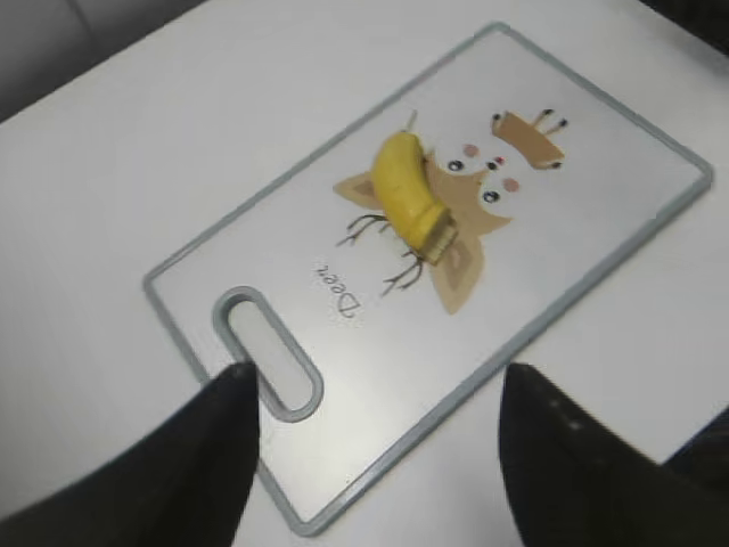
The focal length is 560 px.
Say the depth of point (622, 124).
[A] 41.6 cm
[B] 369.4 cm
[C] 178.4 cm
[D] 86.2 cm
[A]
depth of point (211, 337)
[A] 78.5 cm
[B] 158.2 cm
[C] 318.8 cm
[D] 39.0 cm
[D]
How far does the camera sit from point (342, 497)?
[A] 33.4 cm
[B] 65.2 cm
[A]
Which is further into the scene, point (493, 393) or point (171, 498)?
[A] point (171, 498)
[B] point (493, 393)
[B]
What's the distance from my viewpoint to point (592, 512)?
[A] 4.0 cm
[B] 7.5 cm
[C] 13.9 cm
[B]
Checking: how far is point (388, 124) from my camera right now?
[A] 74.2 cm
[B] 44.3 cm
[B]
